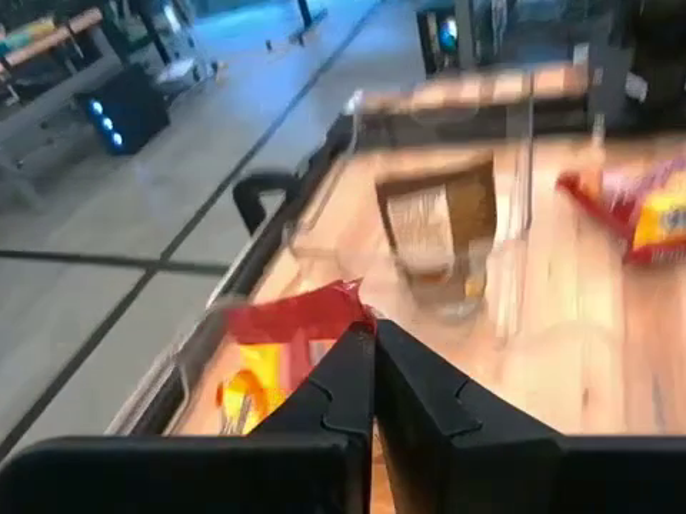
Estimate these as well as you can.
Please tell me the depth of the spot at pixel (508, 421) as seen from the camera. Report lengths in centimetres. 6.1 cm
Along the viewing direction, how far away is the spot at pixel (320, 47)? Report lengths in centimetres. 420.4 cm
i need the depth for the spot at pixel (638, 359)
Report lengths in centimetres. 30.6 cm
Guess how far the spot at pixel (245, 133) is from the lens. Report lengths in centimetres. 326.1 cm
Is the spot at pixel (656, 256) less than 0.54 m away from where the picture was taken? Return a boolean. true
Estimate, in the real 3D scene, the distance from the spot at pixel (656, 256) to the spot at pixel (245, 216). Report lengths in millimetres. 443 mm
